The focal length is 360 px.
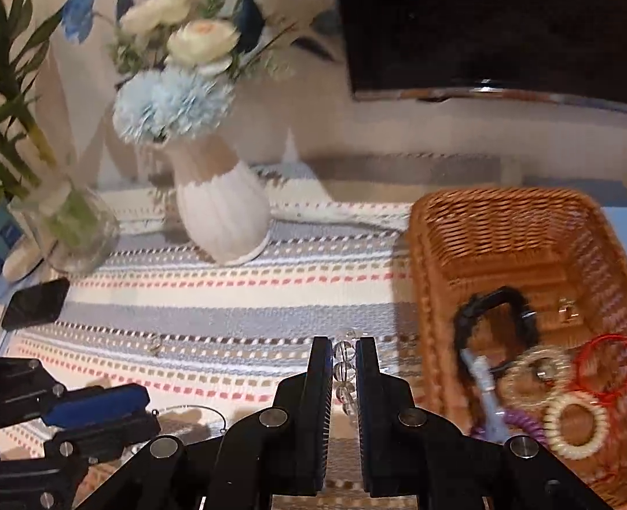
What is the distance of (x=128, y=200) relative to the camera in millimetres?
490

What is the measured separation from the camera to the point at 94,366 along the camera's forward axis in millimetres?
341

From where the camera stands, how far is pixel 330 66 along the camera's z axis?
0.340 meters

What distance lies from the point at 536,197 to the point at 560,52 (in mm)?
141

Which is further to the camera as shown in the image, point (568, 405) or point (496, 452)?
point (568, 405)

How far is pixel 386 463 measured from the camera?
67mm

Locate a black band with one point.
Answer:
(491, 301)

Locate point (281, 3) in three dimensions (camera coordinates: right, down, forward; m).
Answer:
(-0.036, -0.236, 0.277)

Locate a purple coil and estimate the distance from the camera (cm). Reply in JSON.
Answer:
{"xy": [522, 423], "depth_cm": 19.4}

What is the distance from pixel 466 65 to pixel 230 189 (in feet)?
0.768

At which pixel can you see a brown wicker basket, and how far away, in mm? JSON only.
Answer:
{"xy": [470, 229], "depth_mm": 314}

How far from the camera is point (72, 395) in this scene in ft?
0.447

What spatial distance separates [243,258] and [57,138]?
1.272 ft

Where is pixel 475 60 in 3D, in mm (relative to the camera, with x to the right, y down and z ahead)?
(117, -145, 216)

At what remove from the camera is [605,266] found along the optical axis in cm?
23.5

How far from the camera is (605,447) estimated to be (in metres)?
0.169

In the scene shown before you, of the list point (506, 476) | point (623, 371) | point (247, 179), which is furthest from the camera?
point (247, 179)

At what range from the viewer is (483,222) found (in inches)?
12.08

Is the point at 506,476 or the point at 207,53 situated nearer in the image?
the point at 506,476

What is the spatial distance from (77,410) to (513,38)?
0.349m
